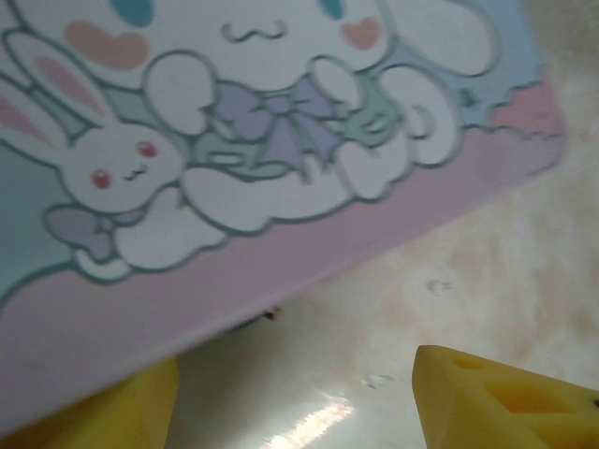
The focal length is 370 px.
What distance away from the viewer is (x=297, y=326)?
133mm

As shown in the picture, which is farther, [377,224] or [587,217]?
[587,217]

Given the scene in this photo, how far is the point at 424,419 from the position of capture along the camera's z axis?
8.8 centimetres

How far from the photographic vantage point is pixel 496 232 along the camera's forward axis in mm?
193

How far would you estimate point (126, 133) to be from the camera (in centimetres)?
4.6

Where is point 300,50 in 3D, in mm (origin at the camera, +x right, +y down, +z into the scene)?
(1, -30, 61)

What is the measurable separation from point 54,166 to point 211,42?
0.092 feet

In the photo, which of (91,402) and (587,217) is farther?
(587,217)

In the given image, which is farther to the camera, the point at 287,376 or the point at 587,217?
the point at 587,217

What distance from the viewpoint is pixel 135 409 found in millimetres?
71

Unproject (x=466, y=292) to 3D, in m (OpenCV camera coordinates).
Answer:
(0.083, 0.031, 0.175)

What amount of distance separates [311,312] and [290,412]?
34mm

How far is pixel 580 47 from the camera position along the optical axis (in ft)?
0.922

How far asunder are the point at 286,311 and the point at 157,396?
58 mm

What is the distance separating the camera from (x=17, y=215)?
39 millimetres

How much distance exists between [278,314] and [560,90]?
26.1 centimetres

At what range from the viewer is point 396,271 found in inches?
6.21
